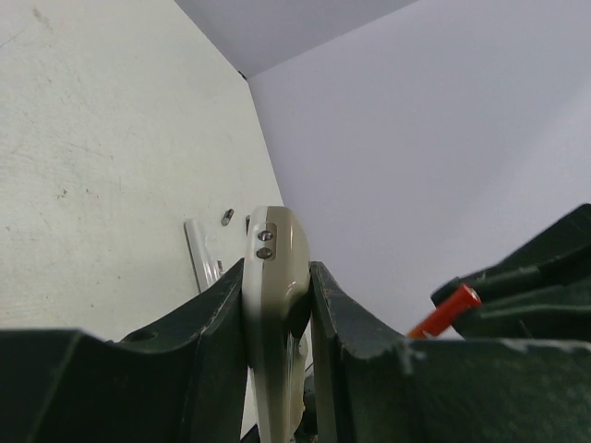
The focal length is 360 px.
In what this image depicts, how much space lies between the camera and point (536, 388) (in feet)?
0.097

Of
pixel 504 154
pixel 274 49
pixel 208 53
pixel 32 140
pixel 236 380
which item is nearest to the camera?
pixel 236 380

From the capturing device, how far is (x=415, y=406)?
29 mm

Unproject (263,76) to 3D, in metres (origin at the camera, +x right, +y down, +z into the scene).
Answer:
(-0.082, -0.411, 0.994)

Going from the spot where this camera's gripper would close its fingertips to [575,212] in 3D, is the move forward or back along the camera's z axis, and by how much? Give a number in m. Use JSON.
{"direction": "forward", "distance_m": 0.057}

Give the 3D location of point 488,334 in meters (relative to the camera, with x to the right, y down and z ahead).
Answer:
(0.086, 0.048, 0.160)

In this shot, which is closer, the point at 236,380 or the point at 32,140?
the point at 236,380

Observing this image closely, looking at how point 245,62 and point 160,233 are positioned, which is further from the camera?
point 245,62

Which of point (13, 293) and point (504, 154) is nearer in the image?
point (13, 293)

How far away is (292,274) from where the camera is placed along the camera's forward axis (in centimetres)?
11.2

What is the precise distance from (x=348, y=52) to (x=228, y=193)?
569 millimetres

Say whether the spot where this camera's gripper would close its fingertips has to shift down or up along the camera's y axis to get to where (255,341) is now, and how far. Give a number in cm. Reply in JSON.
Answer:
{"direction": "down", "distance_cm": 1.9}

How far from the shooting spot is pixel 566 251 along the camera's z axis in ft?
0.643

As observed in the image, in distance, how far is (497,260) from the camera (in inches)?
30.53

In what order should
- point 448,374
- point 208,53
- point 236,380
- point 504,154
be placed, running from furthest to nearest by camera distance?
point 504,154 > point 208,53 > point 236,380 > point 448,374

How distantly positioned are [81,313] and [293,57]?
0.881 meters

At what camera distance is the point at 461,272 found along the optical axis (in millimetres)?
795

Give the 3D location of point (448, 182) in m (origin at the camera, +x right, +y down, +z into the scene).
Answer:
(0.352, -0.099, 0.823)

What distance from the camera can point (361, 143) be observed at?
892 mm

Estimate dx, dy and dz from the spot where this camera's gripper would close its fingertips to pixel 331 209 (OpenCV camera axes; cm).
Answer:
(9.9, -5.6, 74.7)

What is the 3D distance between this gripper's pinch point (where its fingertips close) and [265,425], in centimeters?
7.2

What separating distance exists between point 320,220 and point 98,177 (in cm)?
62.4

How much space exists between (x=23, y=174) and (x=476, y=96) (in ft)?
2.865

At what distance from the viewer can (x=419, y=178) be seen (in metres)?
0.842

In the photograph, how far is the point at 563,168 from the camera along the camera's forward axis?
757 millimetres

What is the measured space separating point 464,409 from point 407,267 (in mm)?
843

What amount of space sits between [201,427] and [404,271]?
812mm
